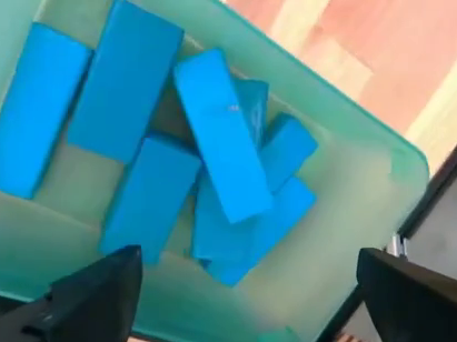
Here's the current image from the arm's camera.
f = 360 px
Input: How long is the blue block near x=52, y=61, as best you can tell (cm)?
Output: 7.3
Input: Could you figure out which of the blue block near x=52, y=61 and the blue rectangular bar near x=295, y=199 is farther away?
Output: blue rectangular bar
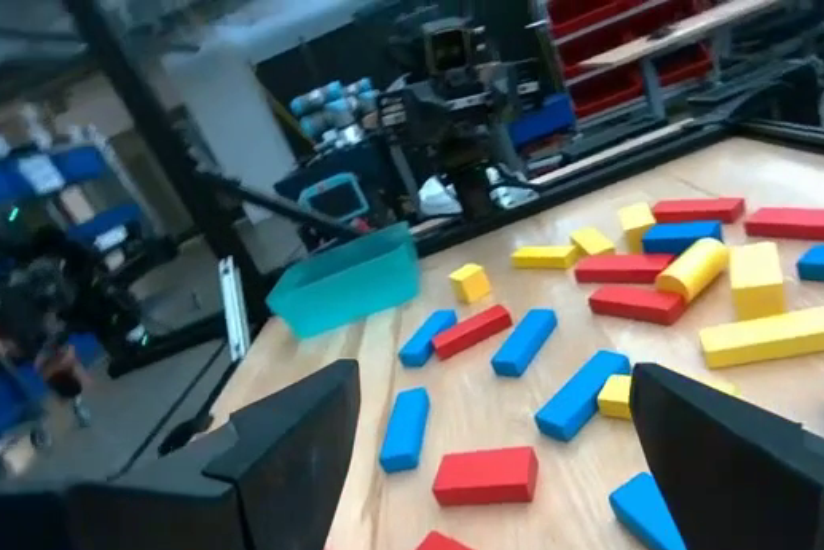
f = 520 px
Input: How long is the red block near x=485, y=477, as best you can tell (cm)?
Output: 6.3
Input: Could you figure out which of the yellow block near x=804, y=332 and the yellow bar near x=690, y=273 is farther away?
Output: yellow bar
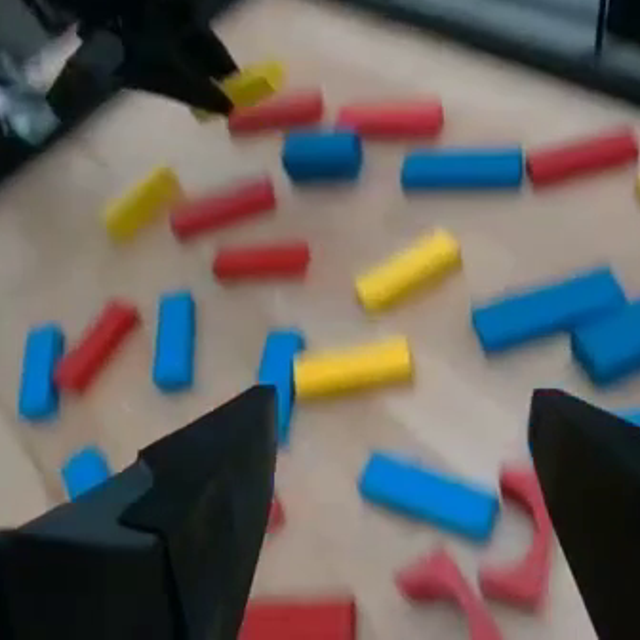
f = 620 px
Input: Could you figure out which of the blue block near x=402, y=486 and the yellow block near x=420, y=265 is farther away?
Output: yellow block
